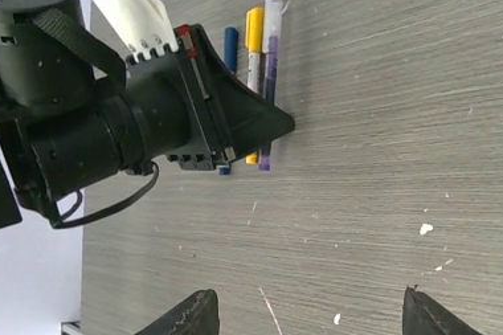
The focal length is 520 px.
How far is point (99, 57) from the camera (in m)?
0.290
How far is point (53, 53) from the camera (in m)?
0.271
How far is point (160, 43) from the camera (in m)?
0.347
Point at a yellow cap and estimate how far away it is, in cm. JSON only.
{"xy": [257, 13], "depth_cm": 46.6}
